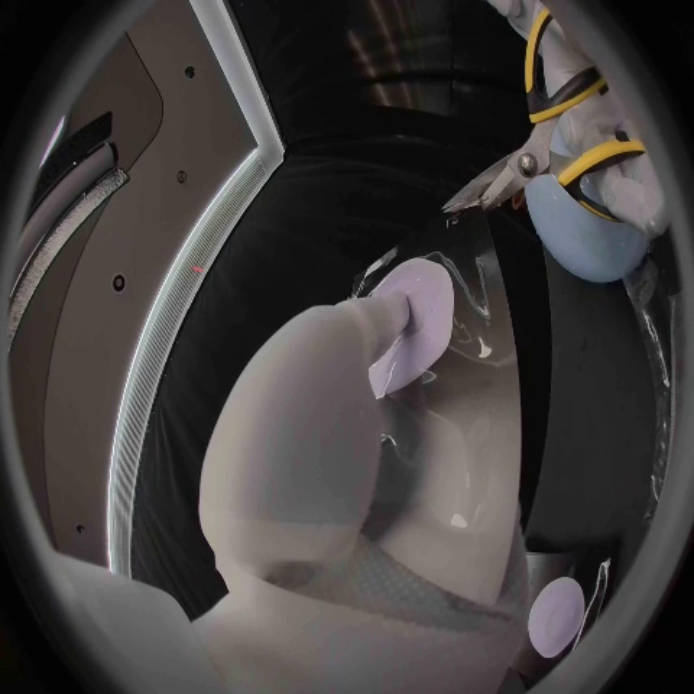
[request] From the camera, how far is pixel (187,456)? Answer in a sentence.
[reply] Its depth is about 72.7 cm.
[request] From the camera, how far is pixel (265,171)? Answer in a sentence.
[reply] Its depth is about 124.3 cm.
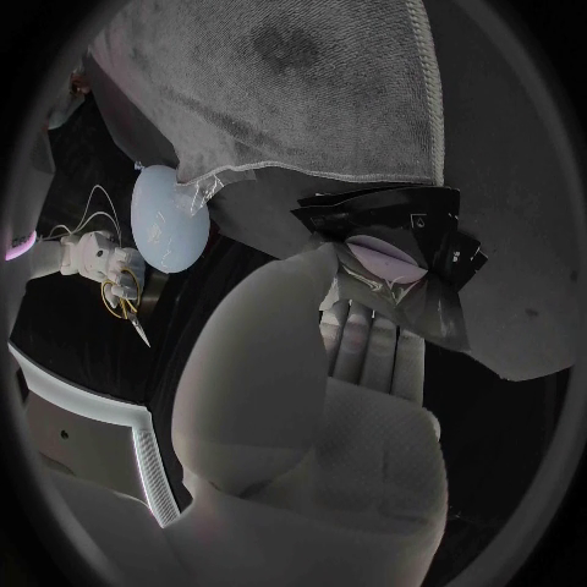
[request] From the camera, how far is pixel (170,308)? Answer in a sentence.
[reply] Its depth is about 122.5 cm.
[request] From the camera, how far is pixel (176,231)? Answer in a sentence.
[reply] Its depth is about 26.9 cm.
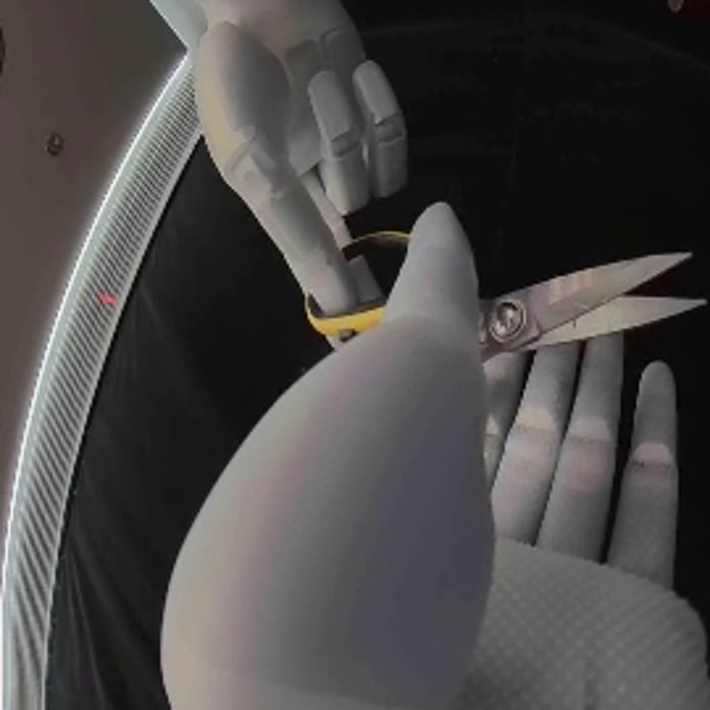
[request] From the camera, how far is pixel (195,177)? Answer in a sentence.
[reply] Its depth is about 125.2 cm.
[request] From the camera, how far is pixel (130,553)? Answer in a sentence.
[reply] Its depth is about 85.1 cm.
